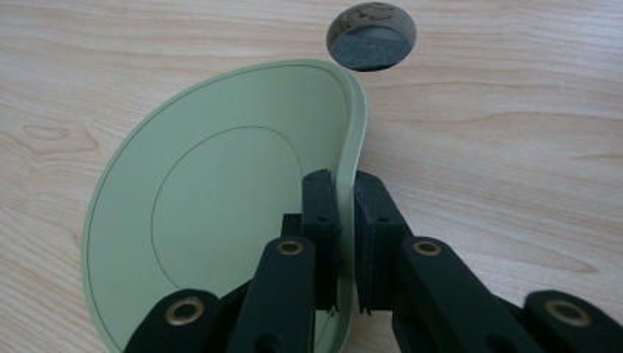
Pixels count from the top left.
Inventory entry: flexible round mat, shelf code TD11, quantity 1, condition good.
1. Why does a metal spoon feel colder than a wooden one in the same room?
Metal conducts heat away from your hand faster than wood does.
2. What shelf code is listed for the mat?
The shelf code listed is TD11.
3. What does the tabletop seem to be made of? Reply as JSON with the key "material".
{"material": "wood or wood-look laminate"}
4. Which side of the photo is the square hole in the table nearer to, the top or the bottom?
The top, but the hole is round.
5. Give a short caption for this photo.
Gripper pinching a pale green plate
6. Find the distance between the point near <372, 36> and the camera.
194 mm
